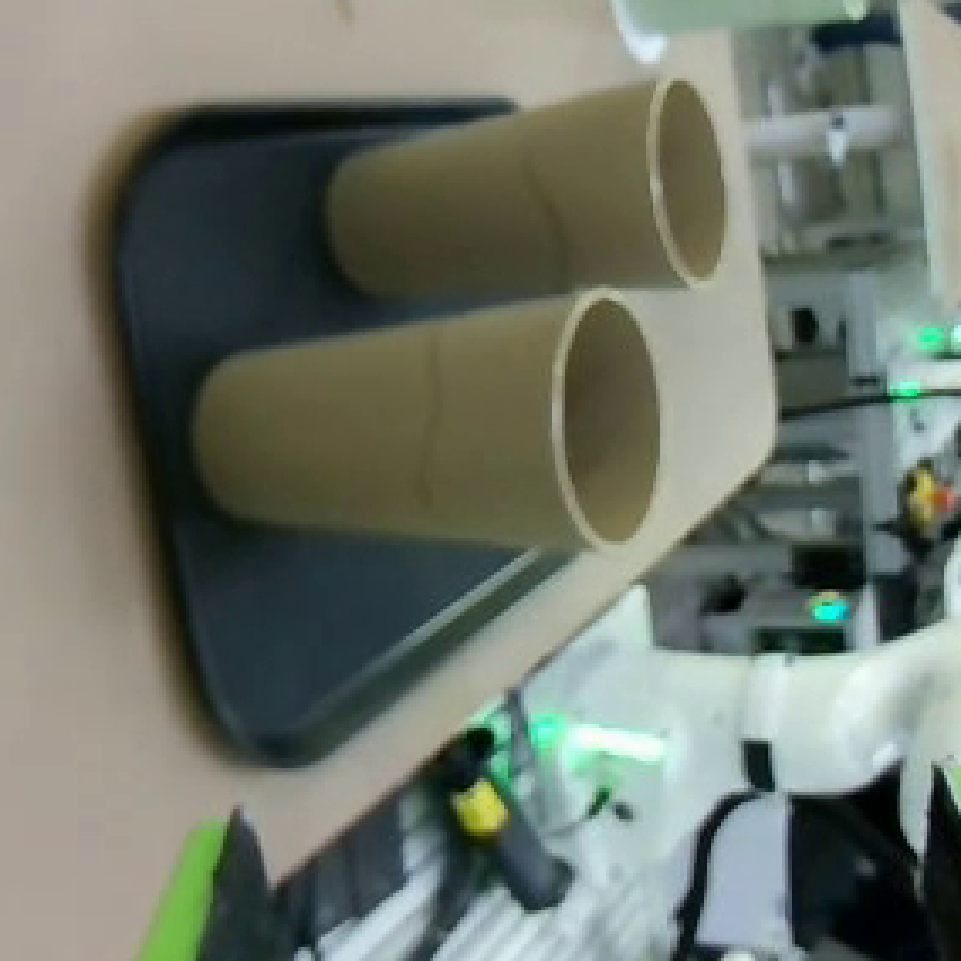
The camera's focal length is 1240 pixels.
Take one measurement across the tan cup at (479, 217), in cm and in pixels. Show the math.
Actual size ≈ 16.8 cm
Edge pixels: (334, 244), (723, 173)
Size in pixels = √((723 − 334)² + (244 − 173)²) = 395 px
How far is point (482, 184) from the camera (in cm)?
47.8
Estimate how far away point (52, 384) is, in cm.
39.5
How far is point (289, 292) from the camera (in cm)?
50.6
